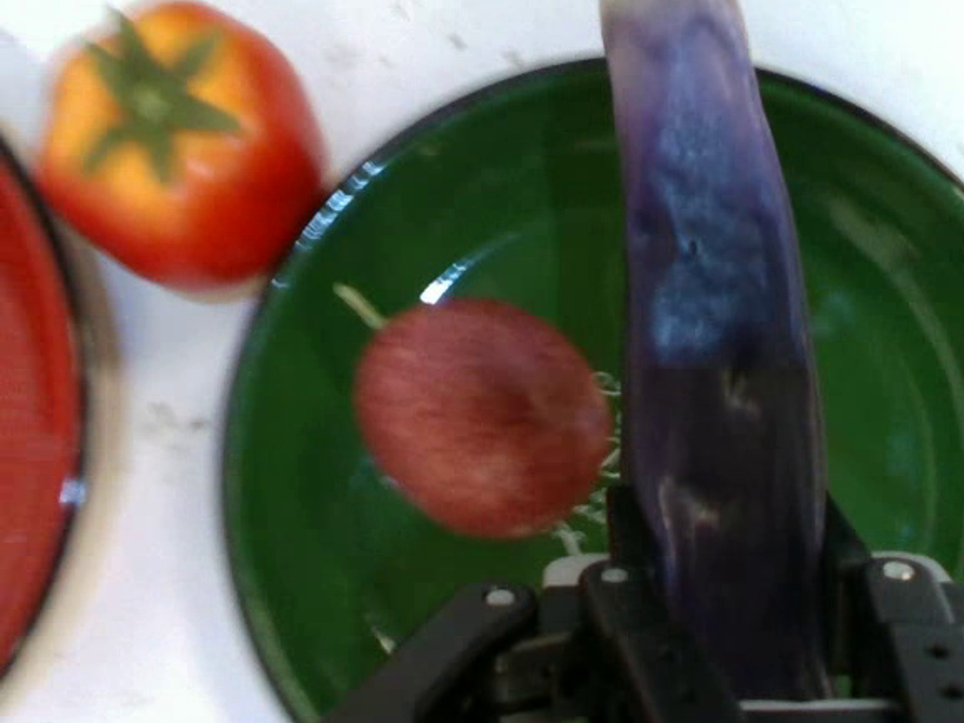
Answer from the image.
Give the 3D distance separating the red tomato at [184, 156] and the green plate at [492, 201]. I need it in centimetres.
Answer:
About 8.6 cm.
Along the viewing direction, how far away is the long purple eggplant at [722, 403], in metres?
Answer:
Somewhere near 0.157 m.
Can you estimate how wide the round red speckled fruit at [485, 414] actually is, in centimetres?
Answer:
Approximately 6.5 cm.
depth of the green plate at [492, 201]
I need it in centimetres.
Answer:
Maybe 29.4 cm.
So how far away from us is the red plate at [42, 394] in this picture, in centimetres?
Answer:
That's 29.8 cm.
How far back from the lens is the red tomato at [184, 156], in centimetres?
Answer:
Maybe 25.0 cm.
